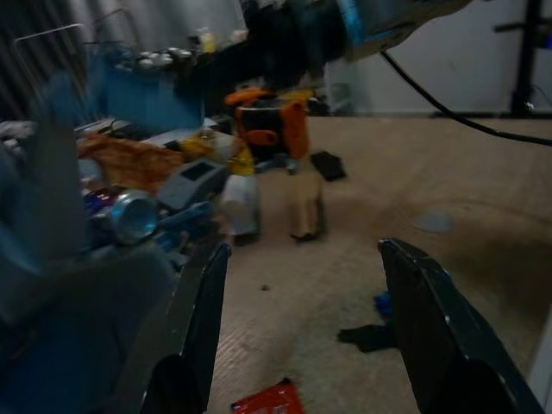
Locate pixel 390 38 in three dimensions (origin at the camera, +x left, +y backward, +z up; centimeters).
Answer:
(-8.2, -25.9, 12.3)

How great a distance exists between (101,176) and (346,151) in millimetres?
335

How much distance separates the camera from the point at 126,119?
0.253m

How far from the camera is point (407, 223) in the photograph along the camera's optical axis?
0.332 m

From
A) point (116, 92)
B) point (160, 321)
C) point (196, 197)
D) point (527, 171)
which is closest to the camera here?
point (160, 321)

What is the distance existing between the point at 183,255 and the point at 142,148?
191mm

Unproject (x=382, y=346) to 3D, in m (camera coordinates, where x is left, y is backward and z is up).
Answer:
(-0.067, -0.226, -0.092)

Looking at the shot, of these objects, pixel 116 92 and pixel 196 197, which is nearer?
pixel 116 92

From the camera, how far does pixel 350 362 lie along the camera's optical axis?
223 mm

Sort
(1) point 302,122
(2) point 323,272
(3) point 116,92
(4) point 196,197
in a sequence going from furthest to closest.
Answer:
(1) point 302,122 → (4) point 196,197 → (2) point 323,272 → (3) point 116,92

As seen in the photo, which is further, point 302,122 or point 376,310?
point 302,122

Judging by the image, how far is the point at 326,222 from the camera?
366mm

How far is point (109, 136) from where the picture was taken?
472 millimetres

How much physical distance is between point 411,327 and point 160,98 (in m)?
0.239

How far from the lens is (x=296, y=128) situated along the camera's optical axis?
20.12 inches

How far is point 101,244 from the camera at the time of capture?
417 millimetres

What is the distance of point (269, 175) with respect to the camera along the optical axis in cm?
50.6

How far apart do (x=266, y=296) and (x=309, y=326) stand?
0.050 meters

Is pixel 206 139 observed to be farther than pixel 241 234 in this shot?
Yes

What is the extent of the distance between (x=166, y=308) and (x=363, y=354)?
18.7 cm

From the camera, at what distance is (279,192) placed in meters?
0.447

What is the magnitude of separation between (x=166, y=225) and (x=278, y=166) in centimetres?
19.6

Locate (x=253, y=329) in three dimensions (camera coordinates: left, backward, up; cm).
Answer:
(2.0, -26.4, -9.4)
